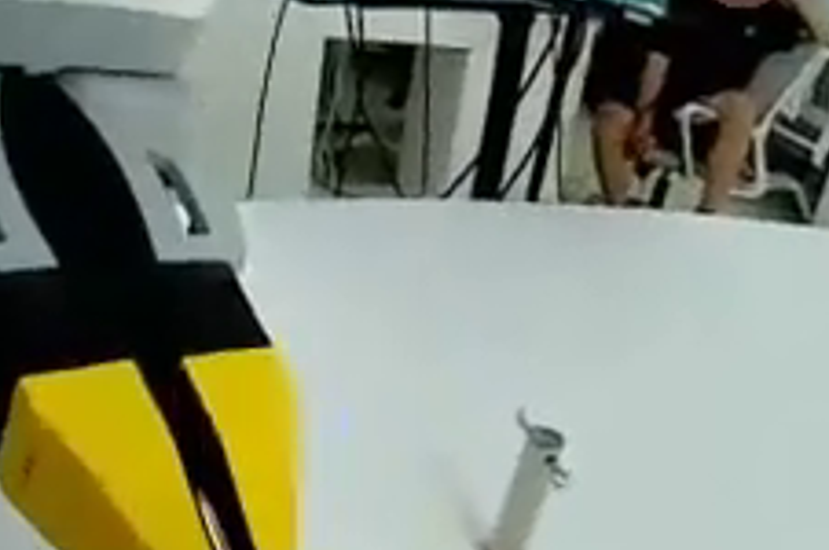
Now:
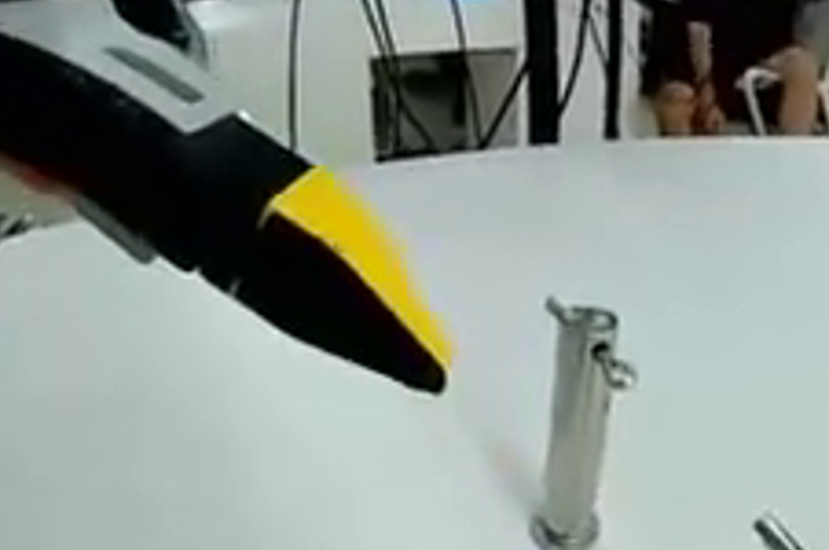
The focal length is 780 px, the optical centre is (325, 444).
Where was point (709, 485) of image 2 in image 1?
[601, 538]
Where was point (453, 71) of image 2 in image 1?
[401, 54]
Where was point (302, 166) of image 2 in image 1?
moved
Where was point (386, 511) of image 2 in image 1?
[380, 532]
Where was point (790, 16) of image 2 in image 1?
[750, 70]
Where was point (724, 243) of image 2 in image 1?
[639, 327]
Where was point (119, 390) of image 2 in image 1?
hidden
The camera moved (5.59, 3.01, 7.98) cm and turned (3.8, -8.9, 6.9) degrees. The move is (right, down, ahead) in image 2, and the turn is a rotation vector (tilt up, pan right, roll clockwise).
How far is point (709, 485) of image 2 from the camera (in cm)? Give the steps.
In image 1: (601, 538)
Lens distortion: too large to triangulate
Estimated depth ~ 20.8 cm
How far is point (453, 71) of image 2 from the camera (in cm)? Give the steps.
In image 1: (401, 54)
Lens distortion: too large to triangulate
Estimated depth ~ 198.8 cm
